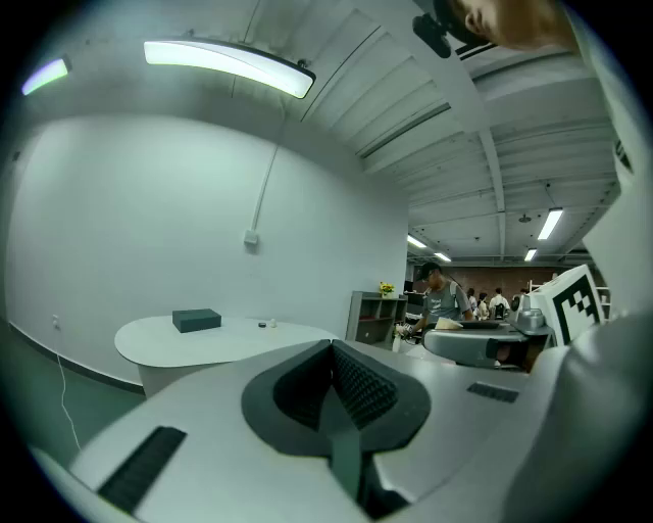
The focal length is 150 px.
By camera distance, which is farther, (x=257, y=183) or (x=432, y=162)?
(x=432, y=162)

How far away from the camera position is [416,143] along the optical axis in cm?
114.4

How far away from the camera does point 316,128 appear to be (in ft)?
4.420

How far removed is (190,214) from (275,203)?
64.0 cm

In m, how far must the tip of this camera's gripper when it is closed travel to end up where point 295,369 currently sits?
0.046

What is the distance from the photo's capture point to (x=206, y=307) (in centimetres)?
89.2

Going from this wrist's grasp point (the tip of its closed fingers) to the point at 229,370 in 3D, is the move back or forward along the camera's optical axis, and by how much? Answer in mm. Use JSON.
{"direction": "back", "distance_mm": 49}

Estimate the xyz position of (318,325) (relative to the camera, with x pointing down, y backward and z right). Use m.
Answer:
(0.571, -1.355, -0.083)

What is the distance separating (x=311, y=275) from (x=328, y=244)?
0.323 metres

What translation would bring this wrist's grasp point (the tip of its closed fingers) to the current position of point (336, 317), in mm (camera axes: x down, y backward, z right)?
(475, -1346, 72)

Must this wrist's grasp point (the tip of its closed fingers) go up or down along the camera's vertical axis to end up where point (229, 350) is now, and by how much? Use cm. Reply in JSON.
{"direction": "down", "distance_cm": 34.0}

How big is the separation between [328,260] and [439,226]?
309.5 centimetres

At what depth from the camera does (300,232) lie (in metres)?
1.272

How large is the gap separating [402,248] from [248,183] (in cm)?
200.8

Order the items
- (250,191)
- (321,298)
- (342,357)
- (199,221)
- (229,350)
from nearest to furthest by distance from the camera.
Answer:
(342,357) < (229,350) < (199,221) < (250,191) < (321,298)

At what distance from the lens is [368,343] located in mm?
1695

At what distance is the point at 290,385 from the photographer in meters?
0.064

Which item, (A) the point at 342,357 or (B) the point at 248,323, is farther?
(B) the point at 248,323

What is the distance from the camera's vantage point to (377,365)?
6.9cm

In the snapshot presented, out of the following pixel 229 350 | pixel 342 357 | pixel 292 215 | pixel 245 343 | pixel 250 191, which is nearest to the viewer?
pixel 342 357

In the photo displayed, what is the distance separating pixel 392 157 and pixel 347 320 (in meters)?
1.763

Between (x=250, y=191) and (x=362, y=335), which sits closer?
(x=250, y=191)

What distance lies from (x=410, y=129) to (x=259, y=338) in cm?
217.1

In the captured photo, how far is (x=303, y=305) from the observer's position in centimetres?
128.0

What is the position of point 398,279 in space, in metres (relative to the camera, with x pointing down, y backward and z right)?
(0.225, -2.013, 0.970)

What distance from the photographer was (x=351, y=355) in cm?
8.6

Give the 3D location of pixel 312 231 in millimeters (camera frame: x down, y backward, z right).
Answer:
(-278, -1331, -133)
